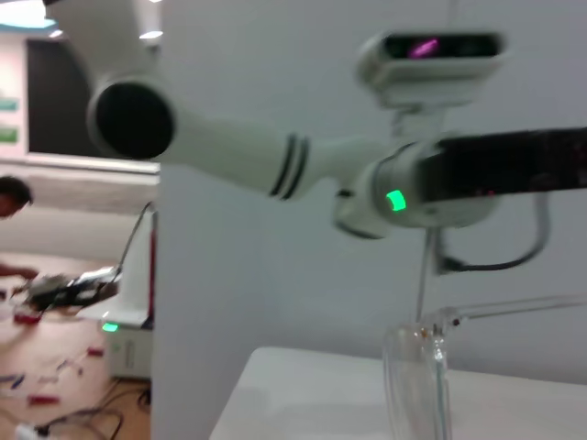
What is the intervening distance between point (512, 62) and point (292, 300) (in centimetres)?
40.9

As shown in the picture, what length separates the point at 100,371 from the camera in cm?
229.3

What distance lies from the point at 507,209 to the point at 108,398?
1.837m

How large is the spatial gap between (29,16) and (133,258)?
3583 mm

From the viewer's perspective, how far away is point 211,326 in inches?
30.94

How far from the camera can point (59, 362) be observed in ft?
7.671

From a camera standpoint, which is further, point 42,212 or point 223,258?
point 42,212

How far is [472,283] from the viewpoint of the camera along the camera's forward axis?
71.4 centimetres

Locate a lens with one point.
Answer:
(417, 386)

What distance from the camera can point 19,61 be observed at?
5.164 metres

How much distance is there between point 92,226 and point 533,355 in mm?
4256

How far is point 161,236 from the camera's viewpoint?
0.782 metres

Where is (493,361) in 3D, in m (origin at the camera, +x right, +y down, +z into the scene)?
(0.253, 0.182, 0.728)

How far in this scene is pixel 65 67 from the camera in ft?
17.603

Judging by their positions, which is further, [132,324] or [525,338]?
[132,324]

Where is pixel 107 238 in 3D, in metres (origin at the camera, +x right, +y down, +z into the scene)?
(-1.472, 0.130, 4.286)

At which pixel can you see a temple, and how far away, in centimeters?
[514, 307], 71.2 centimeters

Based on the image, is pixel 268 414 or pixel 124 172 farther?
pixel 124 172

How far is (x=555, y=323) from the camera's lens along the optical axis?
0.709 metres
